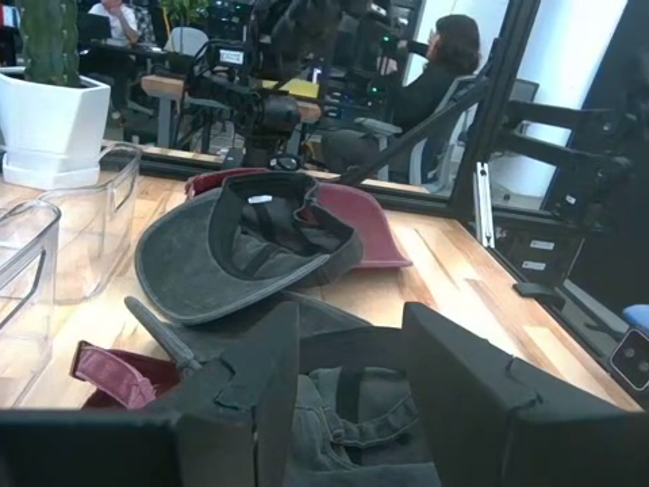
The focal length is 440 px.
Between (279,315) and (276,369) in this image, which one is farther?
(279,315)

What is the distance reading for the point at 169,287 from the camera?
403 mm

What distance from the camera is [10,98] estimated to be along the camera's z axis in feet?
1.762

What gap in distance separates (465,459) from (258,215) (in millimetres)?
488

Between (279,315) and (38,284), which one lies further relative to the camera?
(38,284)

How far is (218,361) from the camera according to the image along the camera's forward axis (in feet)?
0.239

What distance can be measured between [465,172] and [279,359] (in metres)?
0.746

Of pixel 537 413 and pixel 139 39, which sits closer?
pixel 537 413

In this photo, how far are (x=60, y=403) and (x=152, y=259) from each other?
0.531 ft

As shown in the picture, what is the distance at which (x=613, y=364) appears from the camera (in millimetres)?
395

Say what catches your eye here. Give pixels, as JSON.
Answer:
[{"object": "seated person", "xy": [426, 87]}]

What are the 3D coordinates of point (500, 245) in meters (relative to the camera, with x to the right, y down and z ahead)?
(0.326, 0.004, 0.816)

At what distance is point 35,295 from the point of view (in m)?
0.275

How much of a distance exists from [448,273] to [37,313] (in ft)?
1.513

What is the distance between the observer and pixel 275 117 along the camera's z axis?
26.57 inches

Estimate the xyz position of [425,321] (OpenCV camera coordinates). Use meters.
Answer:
(0.021, 0.017, 0.094)

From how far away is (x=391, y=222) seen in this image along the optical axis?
72.1cm

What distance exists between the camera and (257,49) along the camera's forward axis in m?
0.619
